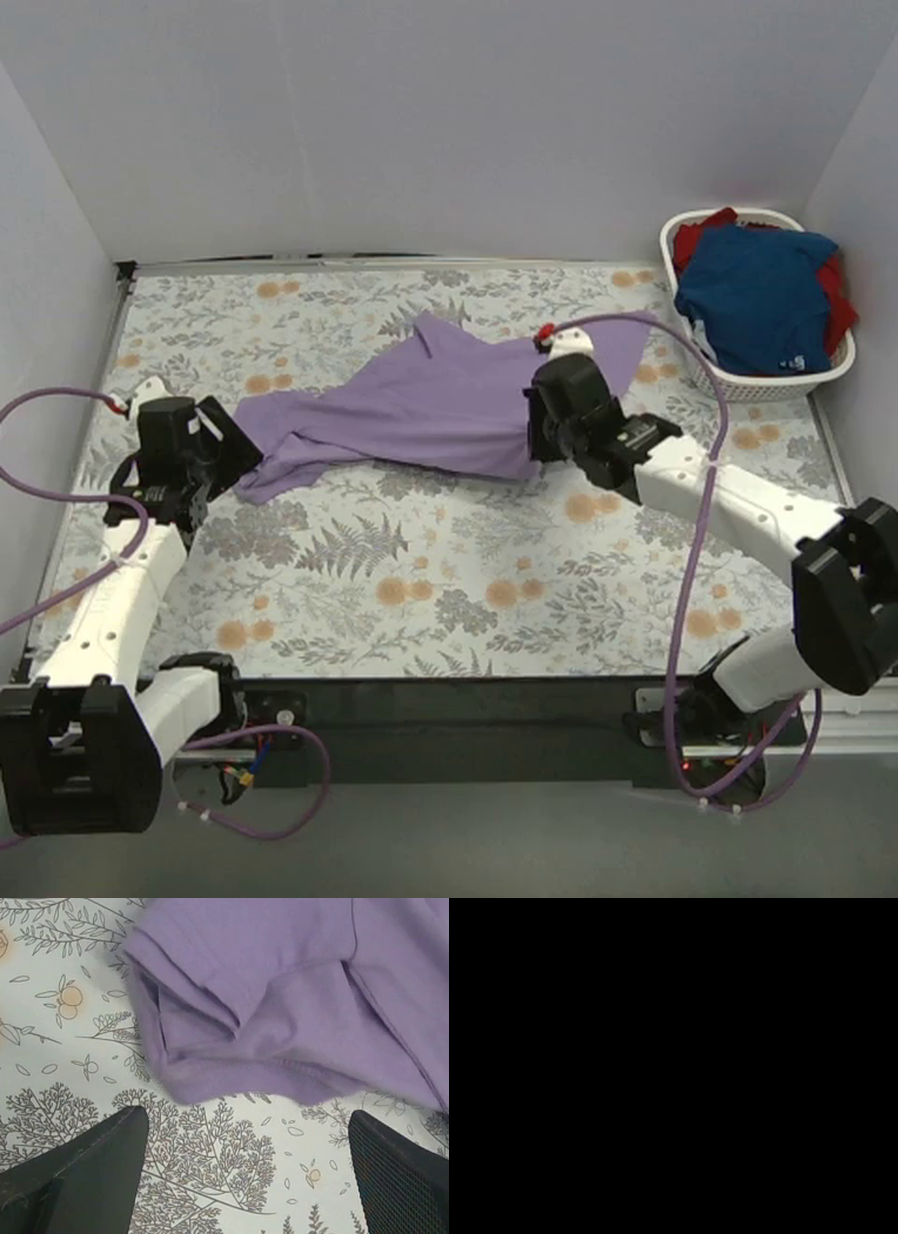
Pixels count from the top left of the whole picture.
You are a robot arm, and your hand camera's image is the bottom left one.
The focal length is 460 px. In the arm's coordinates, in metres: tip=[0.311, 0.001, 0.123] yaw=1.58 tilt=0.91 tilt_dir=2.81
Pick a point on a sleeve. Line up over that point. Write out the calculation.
Sleeve: pixel (234, 978)
Where the gripper would land: (169, 1091)
Gap right in the image: about 0.025 m
Gap up in the image: about 0.058 m
Image right, in the arm's axes = (cos(yaw), sin(yaw)) = (cos(1.58), sin(1.58)) = (-0.009, 1.000)
Image up, in the arm's axes = (-sin(yaw), cos(yaw)) = (-1.000, -0.009)
Move = gap right * image right + gap up * image up = 0.025 * (-0.009, 1.000) + 0.058 * (-1.000, -0.009) = (-0.058, 0.024) m
New position = tip + move = (0.311, 0.001) + (-0.058, 0.024) = (0.253, 0.025) m
Distance to move = sqrt((-0.058)^2 + 0.024^2) = 0.063 m
Lined up before moving (within 0.02 m)? 0.063 >= 0.02, so no
